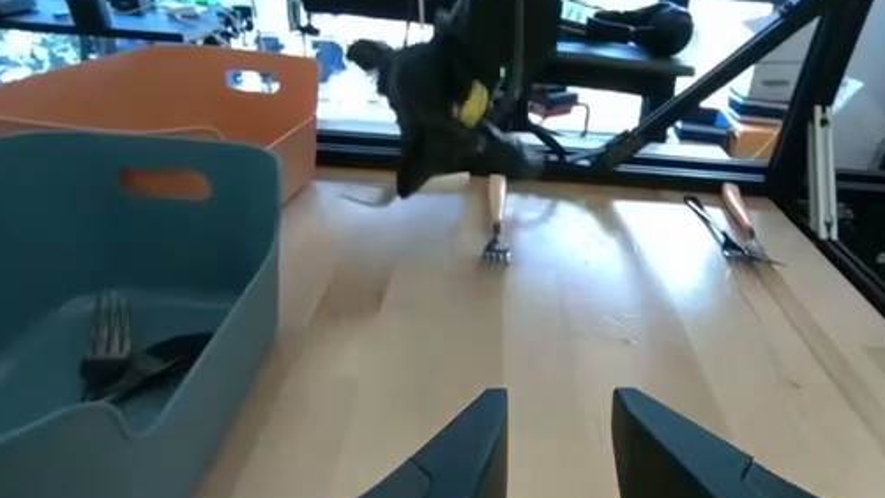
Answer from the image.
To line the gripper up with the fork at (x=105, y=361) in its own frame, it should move 25.7 centimeters to the left and 9.2 centimeters down.
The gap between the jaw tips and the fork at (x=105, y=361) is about 35.0 centimeters.
